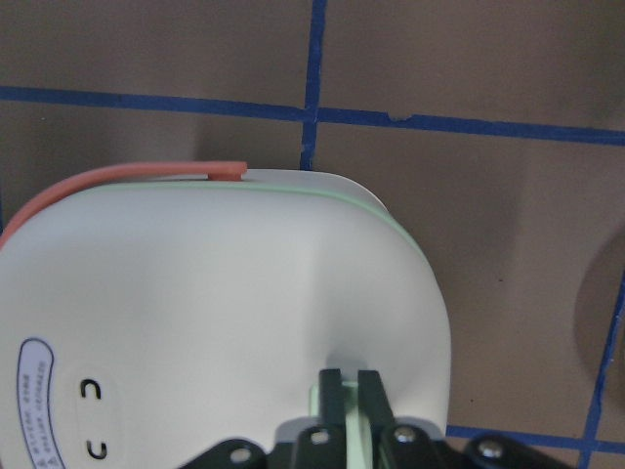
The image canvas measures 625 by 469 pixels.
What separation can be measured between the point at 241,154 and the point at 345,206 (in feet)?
0.598

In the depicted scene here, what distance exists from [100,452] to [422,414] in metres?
0.122

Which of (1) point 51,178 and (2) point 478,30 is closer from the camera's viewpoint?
(2) point 478,30

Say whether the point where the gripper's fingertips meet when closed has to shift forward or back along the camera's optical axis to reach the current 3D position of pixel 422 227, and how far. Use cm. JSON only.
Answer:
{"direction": "forward", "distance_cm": 17.4}

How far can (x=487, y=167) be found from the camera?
322 millimetres

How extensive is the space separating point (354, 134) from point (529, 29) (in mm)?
134

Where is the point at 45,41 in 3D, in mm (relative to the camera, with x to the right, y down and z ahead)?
(-192, -138, 322)

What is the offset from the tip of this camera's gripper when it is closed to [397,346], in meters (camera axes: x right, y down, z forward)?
(0.019, -0.017, 0.005)

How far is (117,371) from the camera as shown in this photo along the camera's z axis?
162 millimetres

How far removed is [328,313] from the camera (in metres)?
0.159

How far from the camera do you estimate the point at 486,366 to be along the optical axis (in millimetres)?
356

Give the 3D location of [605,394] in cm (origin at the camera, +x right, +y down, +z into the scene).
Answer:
(22.9, 12.5, 35.5)

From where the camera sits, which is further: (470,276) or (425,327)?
(470,276)

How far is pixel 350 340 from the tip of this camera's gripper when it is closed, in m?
0.020

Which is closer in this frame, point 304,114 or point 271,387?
point 271,387

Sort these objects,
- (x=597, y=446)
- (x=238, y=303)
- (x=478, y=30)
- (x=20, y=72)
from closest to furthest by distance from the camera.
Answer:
1. (x=238, y=303)
2. (x=478, y=30)
3. (x=20, y=72)
4. (x=597, y=446)

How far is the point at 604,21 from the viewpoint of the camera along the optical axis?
0.297m

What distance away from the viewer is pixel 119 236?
6.25 inches

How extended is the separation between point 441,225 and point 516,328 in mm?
101

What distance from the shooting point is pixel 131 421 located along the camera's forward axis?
165 mm

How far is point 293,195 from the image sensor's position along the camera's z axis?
0.171 m

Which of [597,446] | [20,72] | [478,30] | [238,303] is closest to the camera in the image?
[238,303]

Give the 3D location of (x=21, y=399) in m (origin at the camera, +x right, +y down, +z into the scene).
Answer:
(-0.108, 0.061, 0.167)

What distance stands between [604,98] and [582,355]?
19.0cm

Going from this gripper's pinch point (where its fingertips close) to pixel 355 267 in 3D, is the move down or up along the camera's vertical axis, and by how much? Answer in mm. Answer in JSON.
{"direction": "up", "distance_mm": 46}

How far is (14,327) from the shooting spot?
0.532 feet

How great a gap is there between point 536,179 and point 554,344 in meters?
0.129
